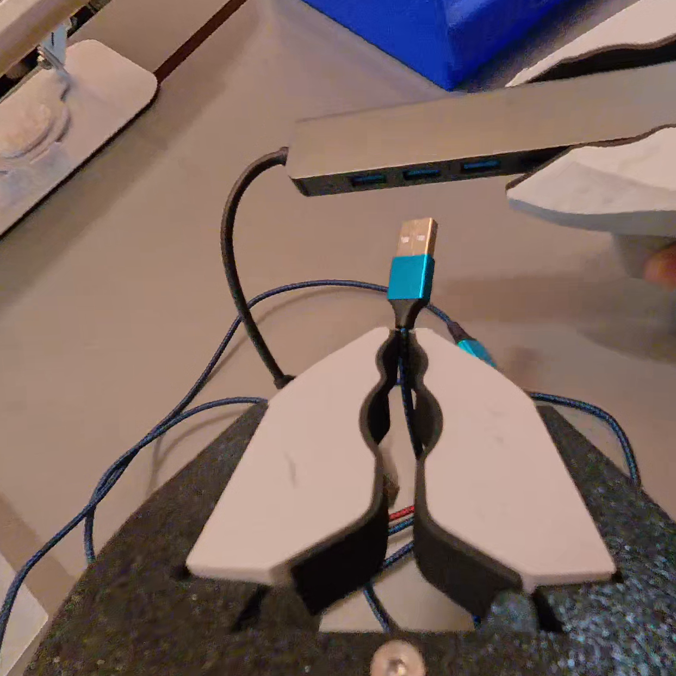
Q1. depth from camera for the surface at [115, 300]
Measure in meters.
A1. 0.332

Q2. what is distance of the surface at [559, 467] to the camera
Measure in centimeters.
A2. 7.3

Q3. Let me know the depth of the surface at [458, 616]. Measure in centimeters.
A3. 17.2

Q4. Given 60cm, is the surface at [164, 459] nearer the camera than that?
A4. yep

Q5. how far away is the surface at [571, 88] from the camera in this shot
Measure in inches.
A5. 5.0

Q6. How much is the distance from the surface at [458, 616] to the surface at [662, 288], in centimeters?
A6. 18.3

